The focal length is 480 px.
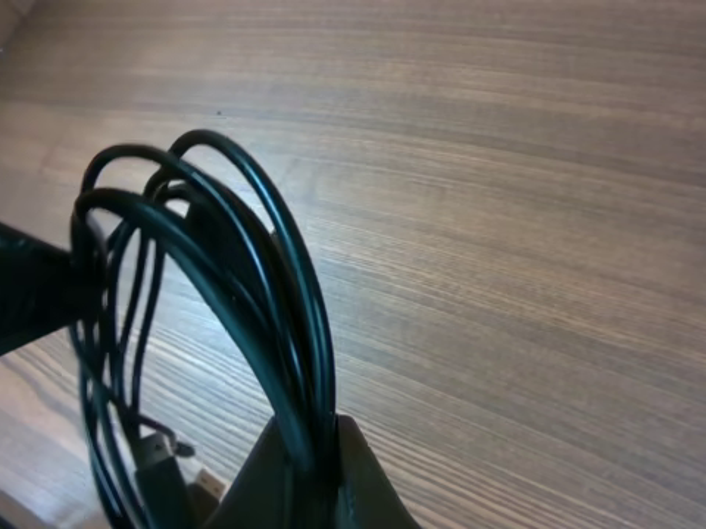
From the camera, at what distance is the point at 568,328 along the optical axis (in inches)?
15.55

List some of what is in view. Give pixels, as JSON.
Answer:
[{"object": "looped cables", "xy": [262, 252]}]

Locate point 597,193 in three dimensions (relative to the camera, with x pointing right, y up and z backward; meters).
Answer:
(0.212, 0.062, -0.431)

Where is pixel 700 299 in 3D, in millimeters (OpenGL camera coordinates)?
(263, -26, -382)

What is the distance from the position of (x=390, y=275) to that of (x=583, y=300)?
0.160 meters

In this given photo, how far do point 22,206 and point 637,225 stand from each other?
2.313 feet

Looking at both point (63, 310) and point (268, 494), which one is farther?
point (63, 310)

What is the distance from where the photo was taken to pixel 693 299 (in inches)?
15.08

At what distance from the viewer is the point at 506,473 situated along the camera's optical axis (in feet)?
1.200

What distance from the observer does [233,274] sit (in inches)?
3.64

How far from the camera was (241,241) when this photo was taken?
0.092 metres

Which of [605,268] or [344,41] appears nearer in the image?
[605,268]

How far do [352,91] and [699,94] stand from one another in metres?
0.325

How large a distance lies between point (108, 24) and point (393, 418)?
2.374 ft

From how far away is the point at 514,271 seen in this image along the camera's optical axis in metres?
0.422

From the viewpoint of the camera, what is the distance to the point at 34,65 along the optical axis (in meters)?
0.721

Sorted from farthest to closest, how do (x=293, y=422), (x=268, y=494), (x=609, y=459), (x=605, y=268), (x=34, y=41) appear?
(x=34, y=41) > (x=605, y=268) > (x=609, y=459) > (x=293, y=422) > (x=268, y=494)

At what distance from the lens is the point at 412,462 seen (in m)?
0.383
